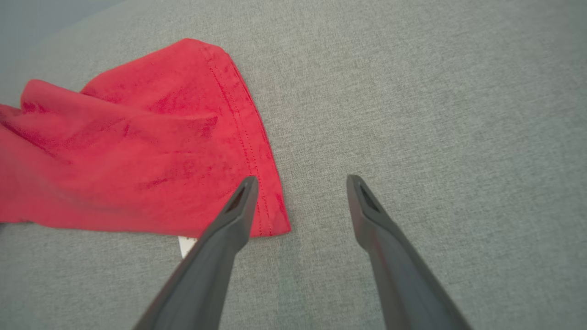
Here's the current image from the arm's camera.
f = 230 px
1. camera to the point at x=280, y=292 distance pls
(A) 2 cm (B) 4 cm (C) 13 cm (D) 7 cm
C
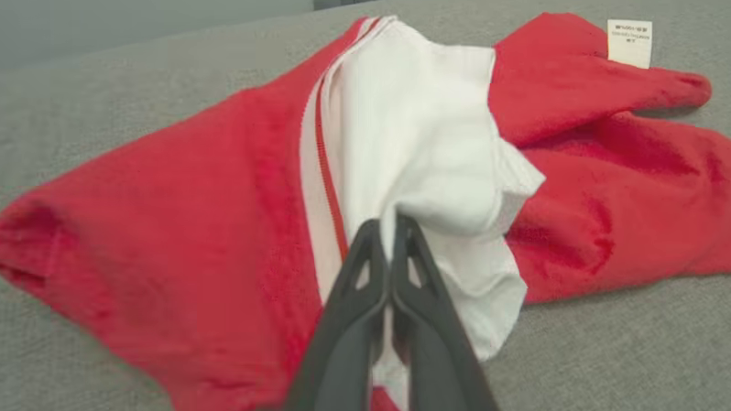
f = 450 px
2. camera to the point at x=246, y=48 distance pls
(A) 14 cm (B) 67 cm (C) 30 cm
C
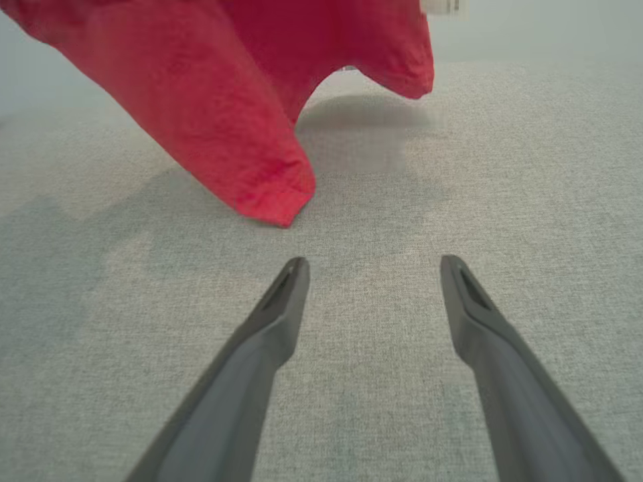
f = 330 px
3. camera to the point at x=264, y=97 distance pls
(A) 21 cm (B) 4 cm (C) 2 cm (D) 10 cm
A
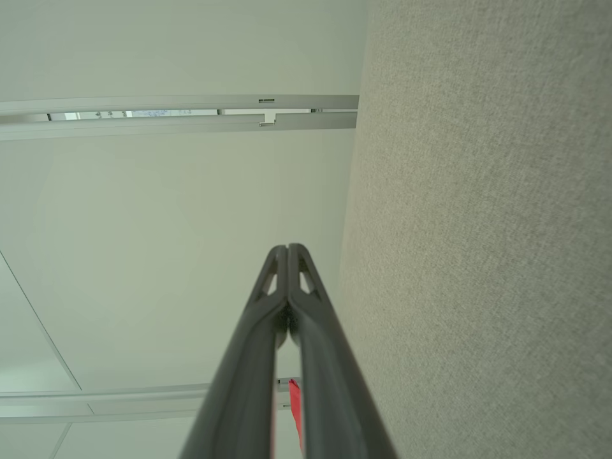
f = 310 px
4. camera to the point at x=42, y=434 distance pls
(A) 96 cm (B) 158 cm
A
